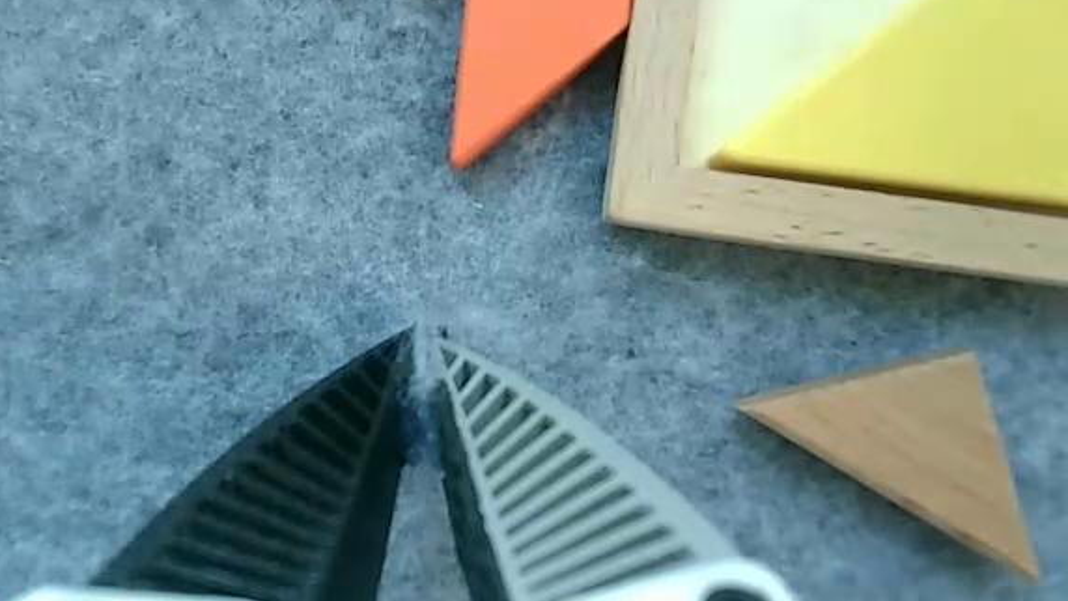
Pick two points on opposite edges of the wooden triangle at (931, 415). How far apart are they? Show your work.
True size ≈ 2.3 cm
Endpoints: (883, 497), (969, 353)
Size in pixels = √((969 - 883)² + (497 - 353)²) = 168 px
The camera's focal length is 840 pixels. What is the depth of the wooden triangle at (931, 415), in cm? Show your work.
Distance from the camera = focal length × true size / size in pixels = 840 × 2.3 / 168 = 11.5 cm
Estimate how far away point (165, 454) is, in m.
0.13
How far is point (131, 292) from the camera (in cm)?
13.4
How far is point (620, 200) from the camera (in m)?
0.12
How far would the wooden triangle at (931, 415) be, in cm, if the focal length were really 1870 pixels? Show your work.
Distance from the camera = focal length × true size / size in pixels = 1870 × 2.3 / 168 = 25.6 cm
